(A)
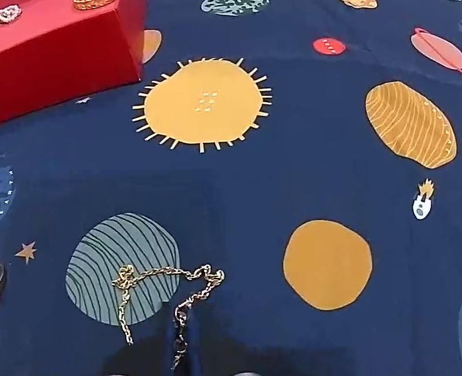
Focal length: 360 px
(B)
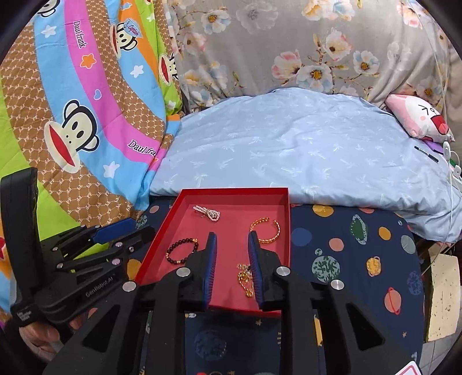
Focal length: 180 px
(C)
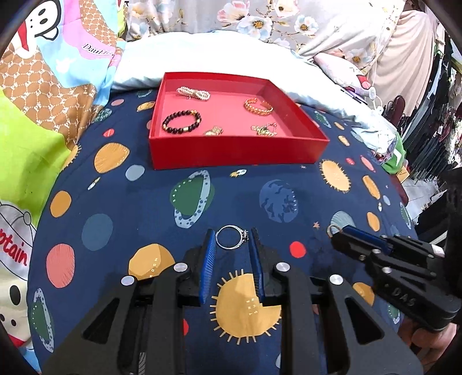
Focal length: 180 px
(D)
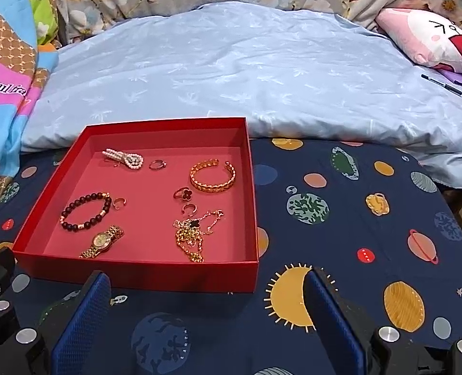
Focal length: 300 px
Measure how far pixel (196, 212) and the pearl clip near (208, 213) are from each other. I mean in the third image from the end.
3.7 cm

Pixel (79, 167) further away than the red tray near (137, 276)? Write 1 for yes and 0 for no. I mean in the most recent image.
1

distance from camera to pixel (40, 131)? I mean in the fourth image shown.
41.9 cm

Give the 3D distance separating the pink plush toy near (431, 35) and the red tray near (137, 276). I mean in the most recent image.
108.2 cm

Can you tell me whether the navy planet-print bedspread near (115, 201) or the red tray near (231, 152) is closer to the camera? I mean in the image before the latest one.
The navy planet-print bedspread

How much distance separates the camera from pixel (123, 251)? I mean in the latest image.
29.4 cm

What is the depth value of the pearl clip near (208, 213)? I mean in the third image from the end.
38.6 cm

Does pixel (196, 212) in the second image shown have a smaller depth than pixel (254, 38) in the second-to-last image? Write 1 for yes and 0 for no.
1

